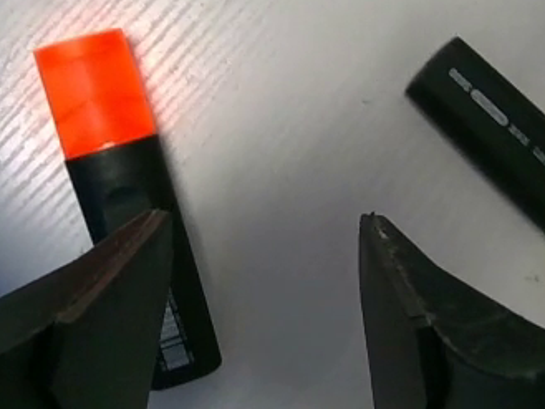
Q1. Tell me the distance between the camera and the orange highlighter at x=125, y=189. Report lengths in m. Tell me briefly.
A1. 0.184 metres, roughly.

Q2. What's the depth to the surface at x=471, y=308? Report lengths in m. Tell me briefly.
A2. 0.090 metres.

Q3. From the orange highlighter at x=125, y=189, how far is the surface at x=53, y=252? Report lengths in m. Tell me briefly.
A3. I get 0.034 metres.

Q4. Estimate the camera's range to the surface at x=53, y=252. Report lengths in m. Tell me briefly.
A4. Looks like 0.199 metres.

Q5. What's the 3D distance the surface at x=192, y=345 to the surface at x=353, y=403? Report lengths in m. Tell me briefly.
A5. Estimated: 0.057 metres.

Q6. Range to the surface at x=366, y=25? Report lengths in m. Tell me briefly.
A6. 0.200 metres from the camera.

